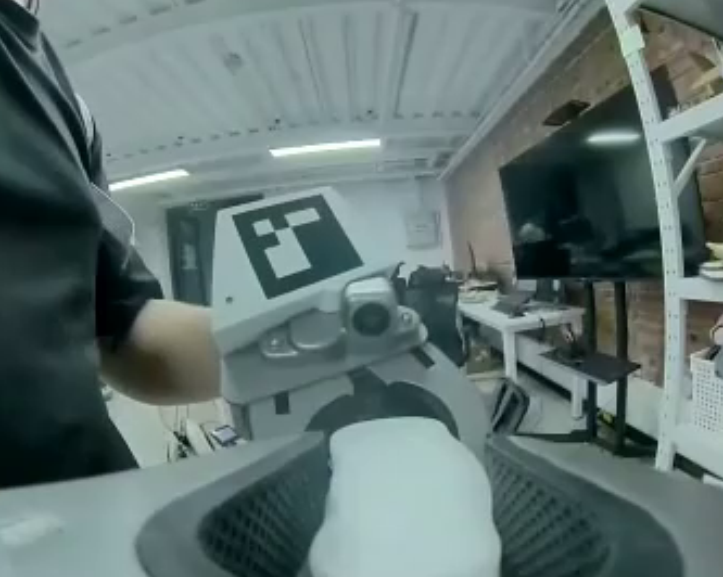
Point x=639, y=124 is how far from the camera? [m] Use a full sentence.
The camera depth at point x=639, y=124 is 0.77 metres.
What is the depth value of point x=398, y=155? [m] Use a full sentence.
The camera is separated from point x=398, y=155 by 4.27 metres.
Now find how far point x=645, y=155 is from point x=305, y=139. [m] Use a full sentence.
From point x=305, y=139 to point x=645, y=155 it is 3.33 metres.
Which is nearer in depth, point x=645, y=155 or point x=113, y=181? Use a full sentence.
Looking at point x=645, y=155 and point x=113, y=181, what sits nearer the lens is point x=645, y=155.
quick q: point x=422, y=170 under 10 metres from the cam?
yes
is point x=598, y=135 closer than 0.4 metres to the camera
no
What is the distance between point x=639, y=124 and point x=598, y=135, measured point to point? [m] Use a full sentence.
Taking depth into account, point x=639, y=124 and point x=598, y=135 are 0.21 metres apart.
